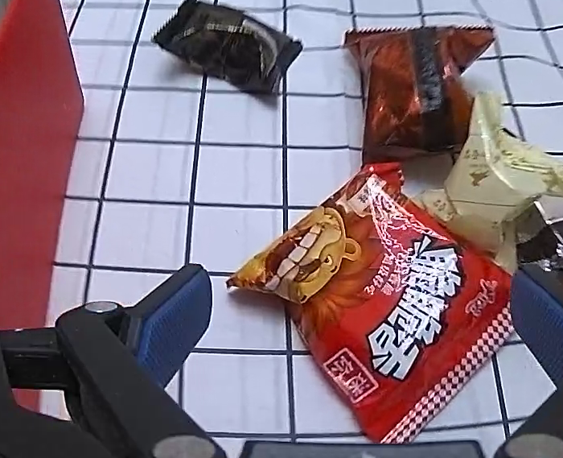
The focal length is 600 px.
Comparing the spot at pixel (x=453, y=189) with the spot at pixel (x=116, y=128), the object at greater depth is the spot at pixel (x=116, y=128).
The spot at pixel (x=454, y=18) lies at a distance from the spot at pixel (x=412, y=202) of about 17.6 cm.
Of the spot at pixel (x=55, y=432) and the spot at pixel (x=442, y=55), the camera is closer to the spot at pixel (x=55, y=432).
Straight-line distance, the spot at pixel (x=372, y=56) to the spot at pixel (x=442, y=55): 3.8 cm.
